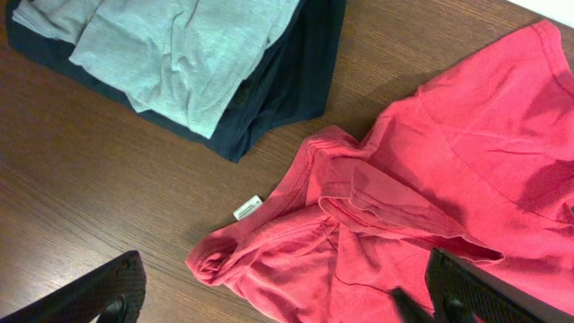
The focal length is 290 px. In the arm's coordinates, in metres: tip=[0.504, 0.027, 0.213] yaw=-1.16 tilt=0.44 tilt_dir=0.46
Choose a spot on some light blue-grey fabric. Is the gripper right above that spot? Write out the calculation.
Light blue-grey fabric: at (172, 49)
Where the gripper would land: (292, 190)
Error right in the image ≈ -0.100 m
Error up in the image ≈ 0.122 m
Image right, in the arm's axes = (cos(yaw), sin(yaw)) = (cos(-1.16), sin(-1.16)) = (0.399, -0.917)
Image up, in the arm's axes = (-sin(yaw), cos(yaw)) = (0.917, 0.399)
Move = error right × image right + error up × image up = -0.100 × (0.399, -0.917) + 0.122 × (0.917, 0.399) = (0.072, 0.140) m
Target = tip + move = (0.504, 0.027) + (0.072, 0.140) = (0.576, 0.167) m
Distance to move = √(0.072² + 0.140²) = 0.157 m
Lined up (within 0.02 m)? 0.157 ≥ 0.02, so no
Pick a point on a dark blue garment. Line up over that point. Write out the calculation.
Dark blue garment: at (280, 98)
Where the gripper would land: (292, 190)
Error right in the image ≈ -0.013 m
Error up in the image ≈ 0.093 m
Image right, in the arm's axes = (cos(yaw), sin(yaw)) = (cos(-1.16), sin(-1.16)) = (0.399, -0.917)
Image up, in the arm's axes = (-sin(yaw), cos(yaw)) = (0.917, 0.399)
Move = error right × image right + error up × image up = -0.013 × (0.399, -0.917) + 0.093 × (0.917, 0.399) = (0.080, 0.049) m
Target = tip + move = (0.504, 0.027) + (0.080, 0.049) = (0.584, 0.076) m
Distance to move = √(0.080² + 0.049²) = 0.094 m
Lined up before moving (within 0.02 m)? 0.094 ≥ 0.02, so no
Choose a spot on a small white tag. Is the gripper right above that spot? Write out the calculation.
Small white tag: at (254, 203)
Where the gripper would land: (292, 190)
Error right in the image ≈ -0.041 m
Error up in the image ≈ -0.015 m
Image right, in the arm's axes = (cos(yaw), sin(yaw)) = (cos(-1.16), sin(-1.16)) = (0.399, -0.917)
Image up, in the arm's axes = (-sin(yaw), cos(yaw)) = (0.917, 0.399)
Move = error right × image right + error up × image up = -0.041 × (0.399, -0.917) + (-0.015) × (0.917, 0.399) = (-0.030, 0.032) m
Target = tip + move = (0.504, 0.027) + (-0.030, 0.032) = (0.474, 0.059) m
Distance to move = √((-0.030)² + 0.032²) = 0.044 m
Lined up (within 0.02 m)? 0.044 ≥ 0.02, so no
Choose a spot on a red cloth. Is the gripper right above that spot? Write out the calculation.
Red cloth: at (453, 182)
Where the gripper would land: (292, 190)
Error right in the image ≈ 0.166 m
Error up in the image ≈ 0.011 m
Image right, in the arm's axes = (cos(yaw), sin(yaw)) = (cos(-1.16), sin(-1.16)) = (0.399, -0.917)
Image up, in the arm's axes = (-sin(yaw), cos(yaw)) = (0.917, 0.399)
Move = error right × image right + error up × image up = 0.166 × (0.399, -0.917) + 0.011 × (0.917, 0.399) = (0.076, -0.148) m
Target = tip + move = (0.504, 0.027) + (0.076, -0.148) = (0.580, -0.121) m
Distance to move = √(0.076² + (-0.148)²) = 0.166 m
Lined up (within 0.02 m)? 0.166 ≥ 0.02, so no
